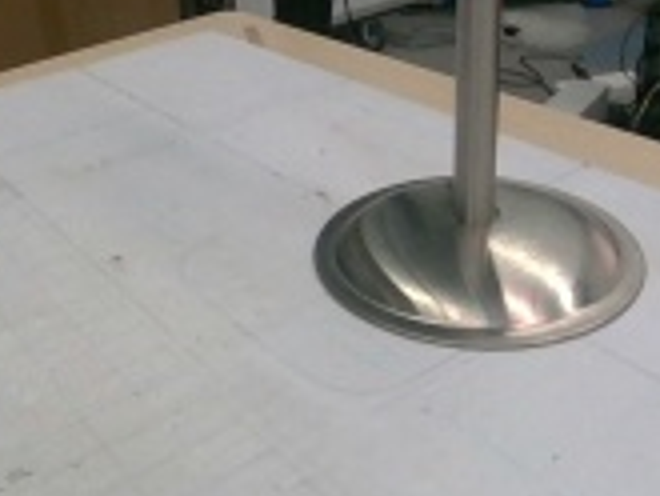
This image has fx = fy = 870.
Prompt: Range to the spot at <506, 230>?
(1) 1932 mm
(2) 421 mm
(3) 902 mm
Response: 2

Prompt: Distance of the spot at <262, 126> from the lens?
(1) 330 mm
(2) 971 mm
(3) 1666 mm
(4) 566 mm
Response: 4

Prompt: What depth does the camera see the spot at <70, 126> at?
(1) 286 mm
(2) 584 mm
Response: 2

Prompt: Which of these is closer to the viewer: the spot at <618, 114> or the spot at <494, 394>?
(1) the spot at <618, 114>
(2) the spot at <494, 394>
Response: 2

Prompt: Say the depth of the spot at <54, 6>.
(1) 1142 mm
(2) 2040 mm
Response: 2

Prompt: How far from the camera would you say the spot at <382, 334> is?
(1) 566 mm
(2) 370 mm
Response: 2

Prompt: What's the length of the vector from the spot at <54, 6> to the spot at <618, 114>?
(1) 1320 mm
(2) 836 mm
Response: 1

Prompt: Could you work out the distance between the spot at <494, 394> and the spot at <262, 126>?
(1) 1239 mm
(2) 137 mm
(3) 285 mm
(4) 594 mm
Response: 3

